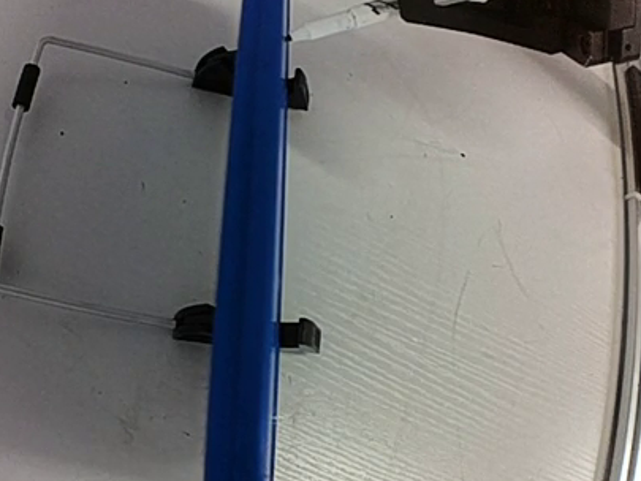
Q: At what distance from the camera does the point at column 79, row 24 appear? Roughly is fine.
A: 0.30 m
Q: depth from camera for the point at column 307, row 64
Roughly is fine.
A: 0.36 m
Q: As seen in the photo, which lies farther from the camera: the point at column 27, row 355 or the point at column 41, row 56?
A: the point at column 41, row 56
Q: How far into the scene is the point at column 121, row 121, counting from the camera? Roughly is fine.
A: 0.29 m
Q: Q: distance between the point at column 79, row 24 and the point at column 493, row 67? Roughly is fine.
A: 0.35 m
Q: For the point at column 189, row 73 and the point at column 493, row 67, which is farther from the camera?
A: the point at column 493, row 67
